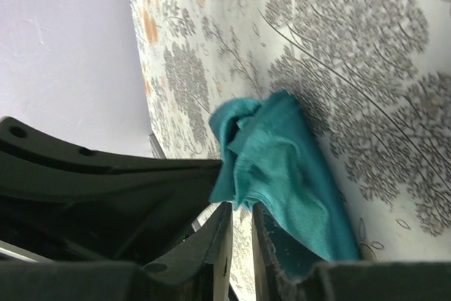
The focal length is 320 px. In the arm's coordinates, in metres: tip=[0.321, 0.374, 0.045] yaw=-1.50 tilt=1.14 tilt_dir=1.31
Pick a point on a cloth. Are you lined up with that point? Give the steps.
Cloth: pixel (275, 172)
Going straight down, the gripper lands at: (310, 185)
Error right in the picture ≈ -0.001 m
Error up in the picture ≈ 0.013 m
Picture right, in the arm's axes = (cos(yaw), sin(yaw)) = (cos(-1.50), sin(-1.50)) = (0.071, -0.997)
Picture up, in the arm's axes = (-sin(yaw), cos(yaw)) = (0.997, 0.071)
Move = error right × picture right + error up × picture up = -0.001 × (0.071, -0.997) + 0.013 × (0.997, 0.071) = (0.013, 0.002) m
Goal = tip + move = (0.321, 0.374) + (0.013, 0.002) = (0.334, 0.376) m
Distance to move = √(0.013² + 0.002²) = 0.013 m
Lined up (within 0.02 m)? 0.013 < 0.02, so yes
